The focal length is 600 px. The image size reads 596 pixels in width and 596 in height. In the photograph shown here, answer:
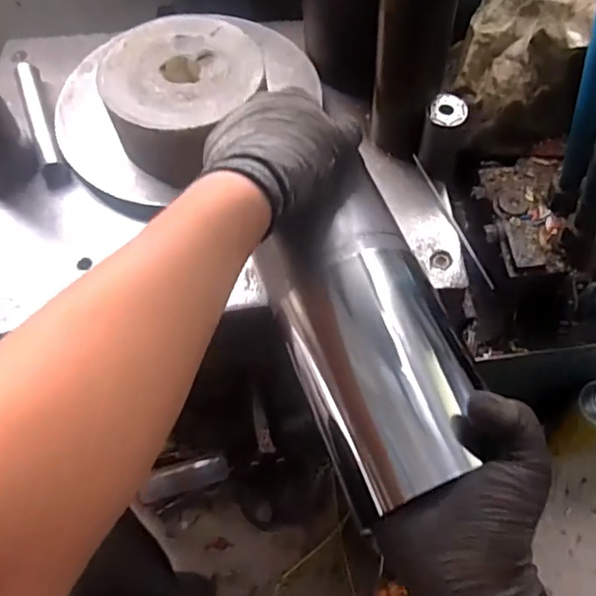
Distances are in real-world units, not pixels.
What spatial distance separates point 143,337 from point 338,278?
0.163 meters

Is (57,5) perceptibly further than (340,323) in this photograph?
Yes

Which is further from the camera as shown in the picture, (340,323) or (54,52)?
(54,52)

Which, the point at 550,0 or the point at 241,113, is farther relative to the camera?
the point at 550,0

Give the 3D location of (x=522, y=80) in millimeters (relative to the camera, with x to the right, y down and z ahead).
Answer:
(264, -254, 684)

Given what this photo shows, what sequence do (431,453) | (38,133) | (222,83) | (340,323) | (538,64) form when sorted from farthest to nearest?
(538,64), (38,133), (222,83), (340,323), (431,453)

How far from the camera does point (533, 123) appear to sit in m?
0.733

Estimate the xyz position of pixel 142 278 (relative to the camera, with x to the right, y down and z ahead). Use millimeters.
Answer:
(-77, -10, 316)

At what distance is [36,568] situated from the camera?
0.256 m

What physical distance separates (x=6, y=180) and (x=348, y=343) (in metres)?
0.404

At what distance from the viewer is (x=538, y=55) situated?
68.1 cm

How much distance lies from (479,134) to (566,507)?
0.543 metres

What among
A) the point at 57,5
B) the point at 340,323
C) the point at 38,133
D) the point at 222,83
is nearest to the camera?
the point at 340,323

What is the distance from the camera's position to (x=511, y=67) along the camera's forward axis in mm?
690

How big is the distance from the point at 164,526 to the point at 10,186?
506 mm

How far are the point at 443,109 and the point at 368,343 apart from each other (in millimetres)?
255

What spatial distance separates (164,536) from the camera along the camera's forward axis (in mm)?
867

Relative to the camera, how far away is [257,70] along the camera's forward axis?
552mm

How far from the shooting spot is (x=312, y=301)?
42.8 cm

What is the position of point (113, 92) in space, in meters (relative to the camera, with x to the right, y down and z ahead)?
(-0.157, -0.179, 0.542)

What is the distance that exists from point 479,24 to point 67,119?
48.3 centimetres

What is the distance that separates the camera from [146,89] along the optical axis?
0.545 m

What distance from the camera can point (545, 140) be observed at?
0.723 metres
